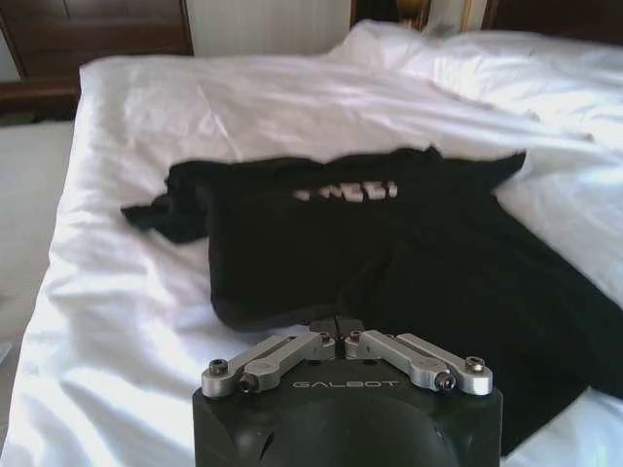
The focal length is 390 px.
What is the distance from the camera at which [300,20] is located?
348.7cm

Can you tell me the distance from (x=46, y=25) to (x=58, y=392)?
9.872 ft

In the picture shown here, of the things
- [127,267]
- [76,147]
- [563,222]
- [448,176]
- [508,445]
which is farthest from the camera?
[76,147]

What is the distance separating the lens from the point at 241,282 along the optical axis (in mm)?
436

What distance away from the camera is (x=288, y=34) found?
350.6cm

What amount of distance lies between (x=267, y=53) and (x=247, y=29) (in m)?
0.257

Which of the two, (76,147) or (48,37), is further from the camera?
(48,37)

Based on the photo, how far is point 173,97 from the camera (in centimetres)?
105.8

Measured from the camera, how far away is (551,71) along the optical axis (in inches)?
37.62

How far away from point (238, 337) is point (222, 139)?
1.724ft

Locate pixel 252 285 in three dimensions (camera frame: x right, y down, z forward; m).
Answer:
(-0.069, 0.053, 0.435)

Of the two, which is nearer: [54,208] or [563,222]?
[563,222]

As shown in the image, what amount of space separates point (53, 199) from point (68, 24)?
2246mm

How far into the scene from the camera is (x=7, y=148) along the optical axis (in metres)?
1.210

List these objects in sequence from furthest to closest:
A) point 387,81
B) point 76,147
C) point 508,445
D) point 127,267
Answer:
1. point 387,81
2. point 76,147
3. point 127,267
4. point 508,445

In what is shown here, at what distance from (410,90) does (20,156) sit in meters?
1.207

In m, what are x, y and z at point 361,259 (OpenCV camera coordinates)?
(0.061, 0.027, 0.490)

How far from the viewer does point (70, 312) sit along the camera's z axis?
1.331ft

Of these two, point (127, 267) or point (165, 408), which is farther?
point (127, 267)

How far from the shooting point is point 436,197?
0.627 meters

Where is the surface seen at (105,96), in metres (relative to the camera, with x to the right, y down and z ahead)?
(-0.608, -0.415, 1.113)

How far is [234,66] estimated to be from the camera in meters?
1.447

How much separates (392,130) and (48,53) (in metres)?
2.715
